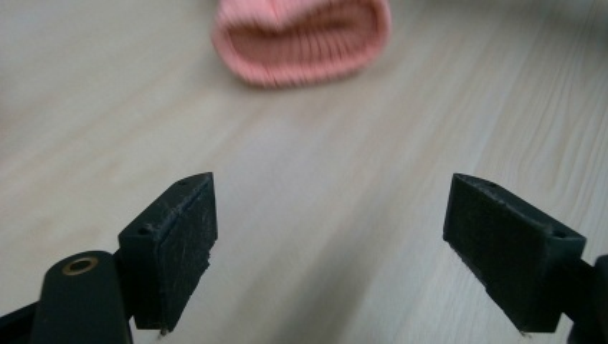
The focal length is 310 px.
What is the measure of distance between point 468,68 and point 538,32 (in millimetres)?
79

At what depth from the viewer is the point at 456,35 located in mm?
226

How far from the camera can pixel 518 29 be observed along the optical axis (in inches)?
9.24

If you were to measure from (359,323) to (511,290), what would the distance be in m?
0.072

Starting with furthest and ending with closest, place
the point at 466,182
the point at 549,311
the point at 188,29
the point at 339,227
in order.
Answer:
1. the point at 188,29
2. the point at 339,227
3. the point at 466,182
4. the point at 549,311

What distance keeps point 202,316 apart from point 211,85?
126mm

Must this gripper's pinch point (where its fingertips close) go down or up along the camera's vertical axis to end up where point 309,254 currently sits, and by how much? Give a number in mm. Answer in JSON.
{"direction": "down", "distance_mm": 30}

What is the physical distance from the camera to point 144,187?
0.151m

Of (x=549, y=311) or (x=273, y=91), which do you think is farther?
(x=273, y=91)

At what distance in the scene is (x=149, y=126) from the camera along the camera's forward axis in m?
0.168

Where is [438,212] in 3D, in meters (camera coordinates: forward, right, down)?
(0.155, 0.067, 0.020)

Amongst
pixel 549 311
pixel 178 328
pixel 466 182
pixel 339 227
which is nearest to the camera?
pixel 549 311

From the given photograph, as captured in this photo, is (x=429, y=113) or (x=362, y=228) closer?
(x=362, y=228)

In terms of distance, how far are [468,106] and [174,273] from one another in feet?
0.623

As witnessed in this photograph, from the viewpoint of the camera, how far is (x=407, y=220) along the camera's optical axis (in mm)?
153

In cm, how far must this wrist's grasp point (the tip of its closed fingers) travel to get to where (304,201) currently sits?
4.2

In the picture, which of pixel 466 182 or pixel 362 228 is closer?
pixel 466 182

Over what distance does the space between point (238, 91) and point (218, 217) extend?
0.079 meters

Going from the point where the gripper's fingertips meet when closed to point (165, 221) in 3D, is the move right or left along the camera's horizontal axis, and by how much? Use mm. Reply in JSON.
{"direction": "left", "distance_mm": 40}

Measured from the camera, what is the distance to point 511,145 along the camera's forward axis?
0.588 feet

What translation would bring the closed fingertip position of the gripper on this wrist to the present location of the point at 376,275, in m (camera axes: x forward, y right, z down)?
(0.025, 0.023, 0.039)

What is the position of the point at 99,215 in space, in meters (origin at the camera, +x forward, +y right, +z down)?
(0.143, -0.095, 0.020)

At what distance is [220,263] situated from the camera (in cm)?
13.7

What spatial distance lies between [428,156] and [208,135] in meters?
0.120

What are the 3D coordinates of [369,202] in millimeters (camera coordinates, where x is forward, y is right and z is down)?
(156, 32, 15)

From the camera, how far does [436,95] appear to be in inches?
7.66

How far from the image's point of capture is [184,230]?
74 millimetres
